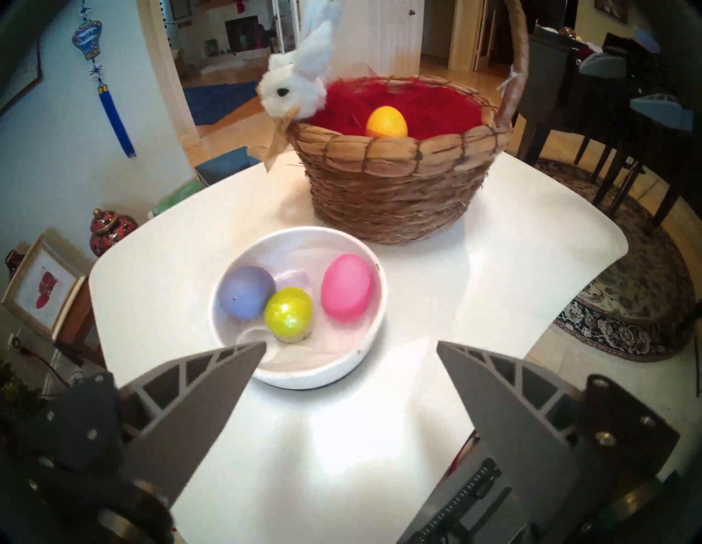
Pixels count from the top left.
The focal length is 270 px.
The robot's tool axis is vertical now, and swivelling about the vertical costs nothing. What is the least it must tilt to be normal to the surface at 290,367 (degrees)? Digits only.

51

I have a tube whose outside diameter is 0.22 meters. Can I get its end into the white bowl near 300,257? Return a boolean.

false

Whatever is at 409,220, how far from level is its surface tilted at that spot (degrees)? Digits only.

82

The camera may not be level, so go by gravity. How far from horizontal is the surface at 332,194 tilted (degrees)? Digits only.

82

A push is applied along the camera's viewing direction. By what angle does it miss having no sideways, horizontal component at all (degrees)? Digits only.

39

